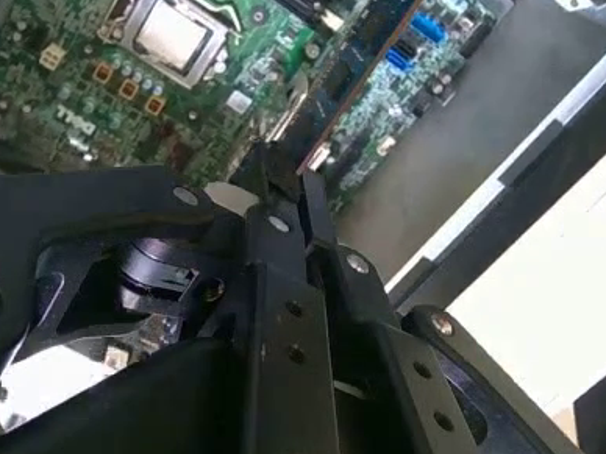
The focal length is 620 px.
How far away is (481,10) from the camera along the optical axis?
36.6 cm

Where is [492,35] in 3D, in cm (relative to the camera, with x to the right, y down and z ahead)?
(11.2, -11.4, 37.1)

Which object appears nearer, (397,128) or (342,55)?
(342,55)

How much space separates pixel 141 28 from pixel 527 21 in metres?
0.219

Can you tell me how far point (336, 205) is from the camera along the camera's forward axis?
427 millimetres

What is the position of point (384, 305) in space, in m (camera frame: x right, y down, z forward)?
(0.015, 0.015, 0.117)

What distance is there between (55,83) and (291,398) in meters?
0.349

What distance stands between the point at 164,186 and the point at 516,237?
0.192 metres

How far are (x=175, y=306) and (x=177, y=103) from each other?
0.300m

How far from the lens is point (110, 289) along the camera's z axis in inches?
4.04

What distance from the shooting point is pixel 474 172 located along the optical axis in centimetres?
31.1

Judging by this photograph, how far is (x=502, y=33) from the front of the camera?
0.362 metres

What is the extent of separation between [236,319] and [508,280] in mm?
429

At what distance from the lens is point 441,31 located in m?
0.368

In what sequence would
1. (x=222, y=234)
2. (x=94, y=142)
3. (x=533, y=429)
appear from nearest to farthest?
(x=533, y=429) → (x=222, y=234) → (x=94, y=142)

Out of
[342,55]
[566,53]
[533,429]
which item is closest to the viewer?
[533,429]

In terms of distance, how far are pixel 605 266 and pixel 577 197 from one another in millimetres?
269

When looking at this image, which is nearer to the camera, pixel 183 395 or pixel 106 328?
pixel 183 395

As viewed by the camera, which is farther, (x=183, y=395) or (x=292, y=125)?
(x=292, y=125)

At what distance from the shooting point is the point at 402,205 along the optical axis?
36.1 centimetres

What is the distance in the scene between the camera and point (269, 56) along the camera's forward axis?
0.375 m

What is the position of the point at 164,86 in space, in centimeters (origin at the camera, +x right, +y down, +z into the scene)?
(-8.7, -8.8, 38.1)

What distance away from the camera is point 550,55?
30.6 cm
